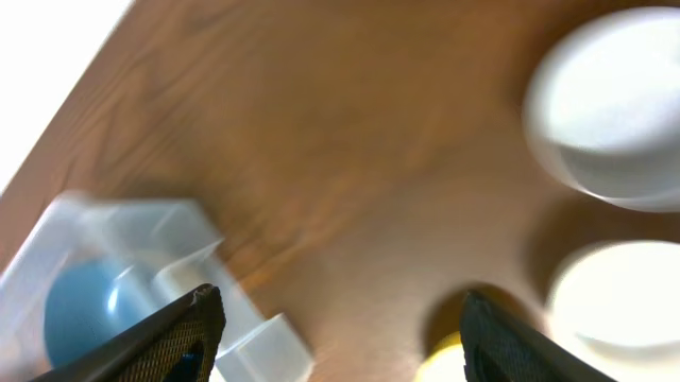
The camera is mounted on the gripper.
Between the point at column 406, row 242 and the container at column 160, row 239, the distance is 9 in.
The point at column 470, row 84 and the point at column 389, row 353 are 10 in apart.
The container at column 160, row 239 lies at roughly 13 in from the camera.
